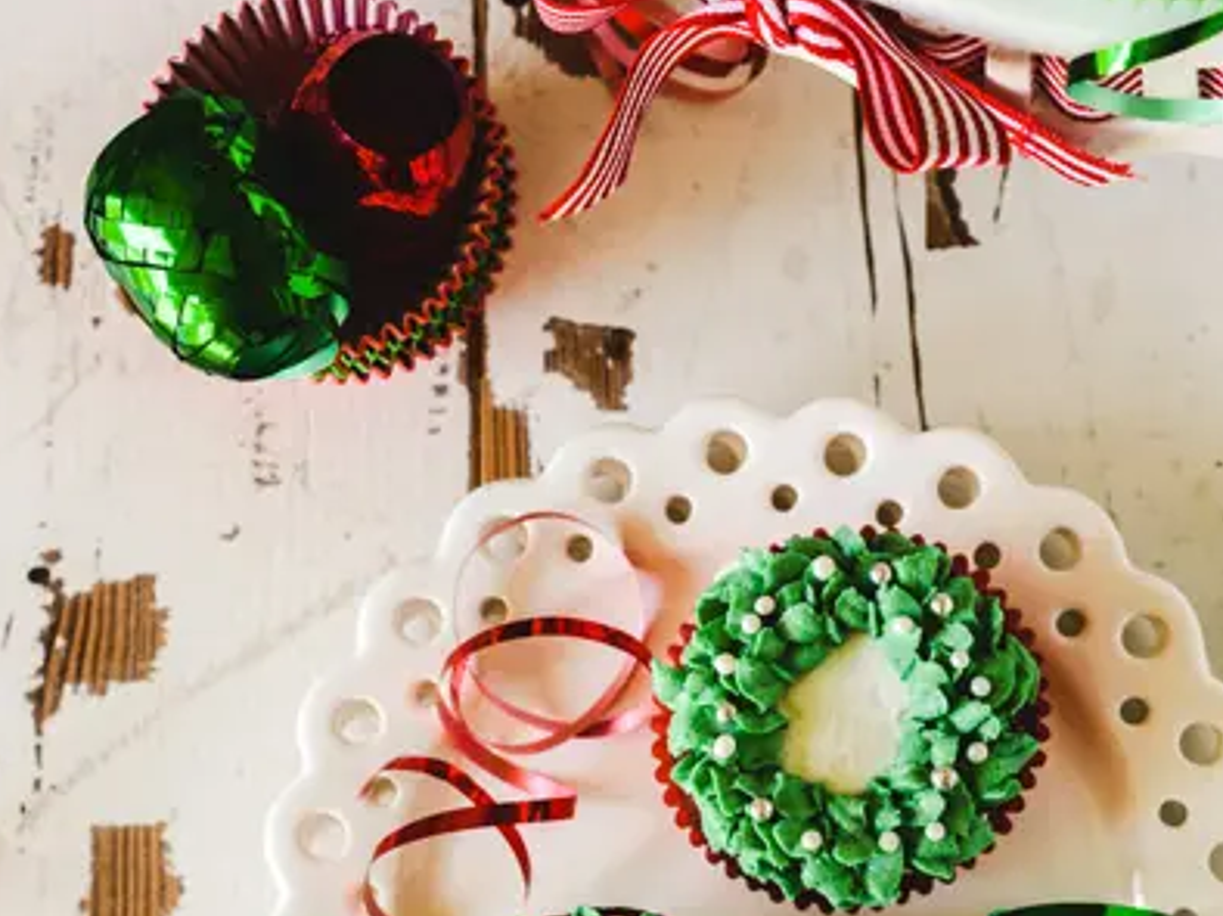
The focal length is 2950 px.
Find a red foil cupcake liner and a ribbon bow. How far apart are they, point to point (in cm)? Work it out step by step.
Red foil cupcake liner: pixel (914, 880), depth ≈ 54.0 cm
Ribbon bow: pixel (808, 29), depth ≈ 51.5 cm
Difference in the image plane ≈ 15.2 cm
Depth difference = 54.0 - 51.5 = 2.5 cm
Total distance = √(difference in the image plane² + depth difference²) = √(15.2² + 2.5²) = 15.4 cm
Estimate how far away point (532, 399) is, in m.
0.60
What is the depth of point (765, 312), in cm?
59.1
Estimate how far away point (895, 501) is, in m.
0.55
